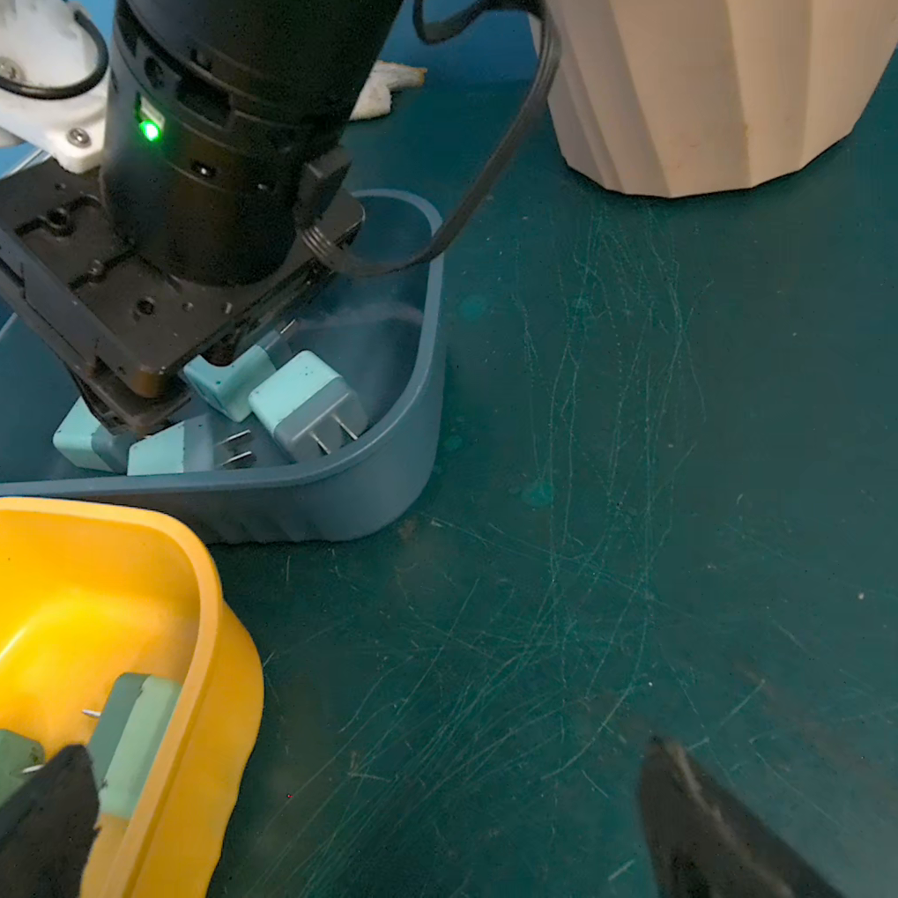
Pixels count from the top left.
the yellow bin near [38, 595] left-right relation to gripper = left
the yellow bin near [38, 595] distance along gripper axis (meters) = 0.126
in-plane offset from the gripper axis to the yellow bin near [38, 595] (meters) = left 0.138, down 0.093
